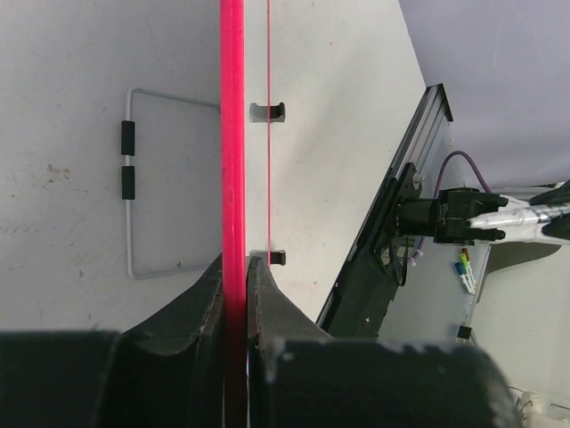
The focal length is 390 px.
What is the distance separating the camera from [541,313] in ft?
7.450

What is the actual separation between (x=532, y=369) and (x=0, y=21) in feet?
8.299

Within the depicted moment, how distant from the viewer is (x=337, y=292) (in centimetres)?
54.4

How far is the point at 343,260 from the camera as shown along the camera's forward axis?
21.58 inches

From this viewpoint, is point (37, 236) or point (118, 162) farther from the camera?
point (118, 162)

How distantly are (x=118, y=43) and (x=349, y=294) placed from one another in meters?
0.430

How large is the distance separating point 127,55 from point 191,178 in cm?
11.3

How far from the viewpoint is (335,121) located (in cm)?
51.9

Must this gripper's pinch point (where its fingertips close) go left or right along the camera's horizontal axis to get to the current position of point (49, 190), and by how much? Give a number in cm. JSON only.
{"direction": "left", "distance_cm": 14.6}

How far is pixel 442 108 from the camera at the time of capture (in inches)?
31.65

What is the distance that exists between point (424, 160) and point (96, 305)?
64.1 centimetres

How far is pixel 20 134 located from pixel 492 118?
820 mm

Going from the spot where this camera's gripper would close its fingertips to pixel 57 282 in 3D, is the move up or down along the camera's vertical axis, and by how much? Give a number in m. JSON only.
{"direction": "down", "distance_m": 0.030}

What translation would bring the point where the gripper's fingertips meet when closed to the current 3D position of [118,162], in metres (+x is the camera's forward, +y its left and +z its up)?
(0.143, 0.113, 0.059)

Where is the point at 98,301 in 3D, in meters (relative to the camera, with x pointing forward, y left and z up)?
(0.283, 0.143, -0.067)

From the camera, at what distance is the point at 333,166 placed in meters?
0.519

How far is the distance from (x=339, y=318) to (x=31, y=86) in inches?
17.82

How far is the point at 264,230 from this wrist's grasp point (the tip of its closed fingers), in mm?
273

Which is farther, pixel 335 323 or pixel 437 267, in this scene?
pixel 437 267

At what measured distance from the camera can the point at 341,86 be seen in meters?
0.525

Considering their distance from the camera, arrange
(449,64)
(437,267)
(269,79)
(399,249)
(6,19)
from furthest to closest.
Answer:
(437,267)
(449,64)
(399,249)
(269,79)
(6,19)

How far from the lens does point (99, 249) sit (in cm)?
28.2

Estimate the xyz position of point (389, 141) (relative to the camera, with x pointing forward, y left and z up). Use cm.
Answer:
(63.8, -16.8, 11.7)

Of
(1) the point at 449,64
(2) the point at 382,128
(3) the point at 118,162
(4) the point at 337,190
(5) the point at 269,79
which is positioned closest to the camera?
(3) the point at 118,162

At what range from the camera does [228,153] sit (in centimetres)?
9.8

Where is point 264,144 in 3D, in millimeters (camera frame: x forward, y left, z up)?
(416, 22, 75)
